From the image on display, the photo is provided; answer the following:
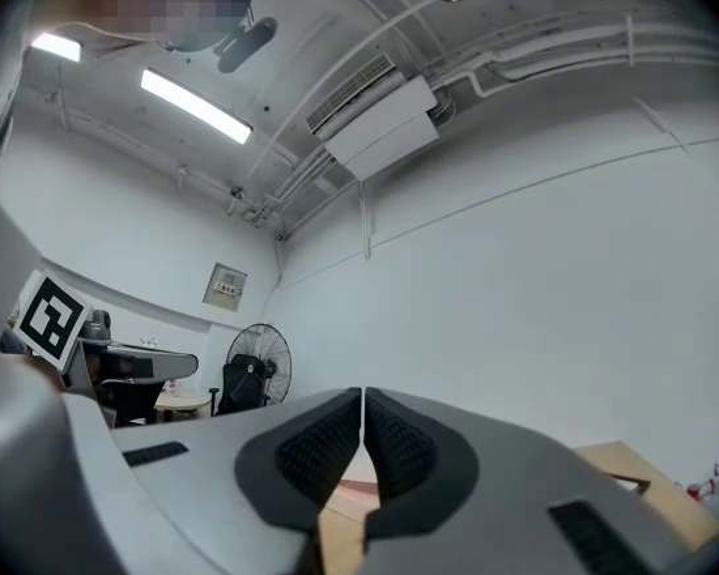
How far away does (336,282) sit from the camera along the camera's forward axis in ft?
6.09

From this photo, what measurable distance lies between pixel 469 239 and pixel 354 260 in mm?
989

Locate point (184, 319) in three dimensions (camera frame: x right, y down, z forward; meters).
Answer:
(-2.101, 0.378, 1.913)

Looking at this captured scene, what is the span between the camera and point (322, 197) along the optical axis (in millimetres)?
2462

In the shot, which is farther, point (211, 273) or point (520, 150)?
point (211, 273)

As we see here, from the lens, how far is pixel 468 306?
39.30 inches

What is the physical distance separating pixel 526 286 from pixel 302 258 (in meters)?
2.37

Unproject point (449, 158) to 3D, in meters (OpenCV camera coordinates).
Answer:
(0.774, -1.123, 1.457)

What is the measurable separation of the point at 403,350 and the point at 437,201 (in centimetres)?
113.1

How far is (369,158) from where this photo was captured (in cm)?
161.4

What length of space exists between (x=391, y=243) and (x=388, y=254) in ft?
0.31

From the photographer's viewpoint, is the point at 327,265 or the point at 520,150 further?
the point at 327,265

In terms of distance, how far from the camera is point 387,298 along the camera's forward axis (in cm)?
139.6

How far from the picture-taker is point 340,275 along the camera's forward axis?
73.25 inches

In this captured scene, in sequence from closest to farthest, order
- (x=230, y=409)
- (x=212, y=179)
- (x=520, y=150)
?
(x=520, y=150) → (x=230, y=409) → (x=212, y=179)

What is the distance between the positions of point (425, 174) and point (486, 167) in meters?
0.55

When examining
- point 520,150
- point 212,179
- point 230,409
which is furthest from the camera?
point 212,179

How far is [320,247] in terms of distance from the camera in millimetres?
2293

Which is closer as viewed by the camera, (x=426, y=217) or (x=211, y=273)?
(x=426, y=217)

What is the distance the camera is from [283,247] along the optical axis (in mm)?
3010

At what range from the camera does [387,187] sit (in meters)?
1.90

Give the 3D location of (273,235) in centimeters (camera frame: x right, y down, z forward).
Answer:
(-135.2, -81.9, 293.5)

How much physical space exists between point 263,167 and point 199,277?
1.58 meters
